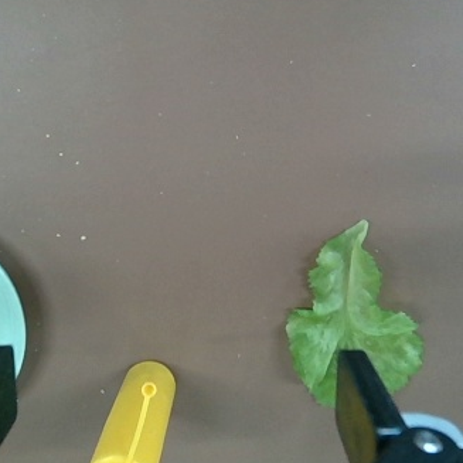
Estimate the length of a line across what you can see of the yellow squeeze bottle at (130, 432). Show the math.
Physical size: about 4.4 cm
Edge pixels: (105, 426), (163, 440)
Apparent size = sqrt((163 - 105)^2 + (440 - 426)^2) = 60 px
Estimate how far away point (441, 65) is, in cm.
45.9
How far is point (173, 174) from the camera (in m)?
0.48
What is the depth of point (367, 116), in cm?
46.7
